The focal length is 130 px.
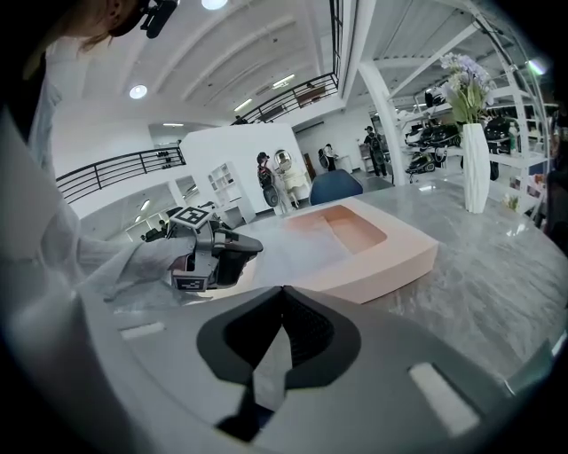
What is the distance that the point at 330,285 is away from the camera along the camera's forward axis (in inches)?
6.01

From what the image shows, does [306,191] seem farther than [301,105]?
No

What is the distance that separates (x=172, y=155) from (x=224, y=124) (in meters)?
3.644

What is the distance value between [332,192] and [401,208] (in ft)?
2.474

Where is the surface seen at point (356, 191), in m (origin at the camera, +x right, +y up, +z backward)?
(0.567, 0.238, -0.984)

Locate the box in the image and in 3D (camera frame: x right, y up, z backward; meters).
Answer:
(390, 258), at (0.139, -0.049, -0.147)

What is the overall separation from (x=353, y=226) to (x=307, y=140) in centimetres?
532.6

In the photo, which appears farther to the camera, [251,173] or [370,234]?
[251,173]

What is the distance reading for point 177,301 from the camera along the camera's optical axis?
0.584 feet

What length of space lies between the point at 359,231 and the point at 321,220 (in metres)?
0.144

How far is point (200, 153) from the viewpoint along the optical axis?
145.70 inches

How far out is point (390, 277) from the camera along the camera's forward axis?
14.4cm

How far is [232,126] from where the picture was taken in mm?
3164

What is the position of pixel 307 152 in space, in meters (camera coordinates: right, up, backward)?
(0.865, 2.660, -4.816)

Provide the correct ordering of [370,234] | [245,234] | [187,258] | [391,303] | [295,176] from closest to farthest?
[391,303] < [187,258] < [370,234] < [245,234] < [295,176]

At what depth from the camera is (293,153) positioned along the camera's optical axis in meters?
3.145

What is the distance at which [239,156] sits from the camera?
3530mm

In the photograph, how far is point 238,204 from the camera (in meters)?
3.757
